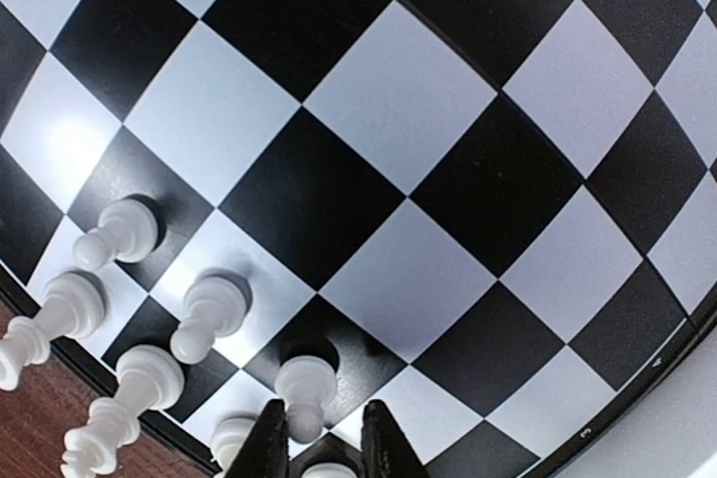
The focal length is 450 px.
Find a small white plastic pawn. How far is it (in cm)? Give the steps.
Location: (216, 304)
Opposite edges: (184, 298), (222, 337)
Apparent size = sqrt((222 - 184)^2 + (337 - 298)^2) = 54 px
Physical size: about 1.3 cm
Depth = focal length * physical size / apparent size = 450 * 1.3 / 54 = 10.8 cm
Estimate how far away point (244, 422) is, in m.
0.113
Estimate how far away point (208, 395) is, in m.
0.114
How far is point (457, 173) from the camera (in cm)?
9.8
